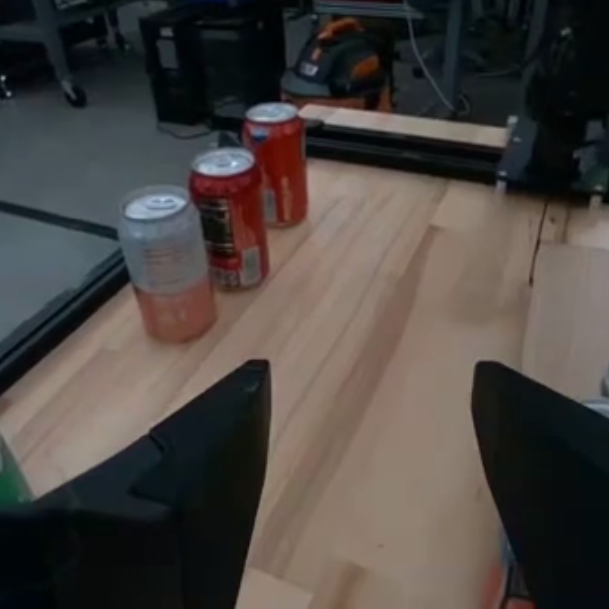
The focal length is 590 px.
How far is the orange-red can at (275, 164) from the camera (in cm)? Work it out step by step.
Real span ≈ 12.7 cm
Edges: (272, 103), (279, 224)
Span in the image = √((279 − 272)² + (224 − 103)²) = 121 px
Depth = focal length × real span / span in the image = 590 × 12.7 / 121 = 61.9 cm
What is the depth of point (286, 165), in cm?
61.3
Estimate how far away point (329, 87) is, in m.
2.167
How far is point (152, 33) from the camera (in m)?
2.824
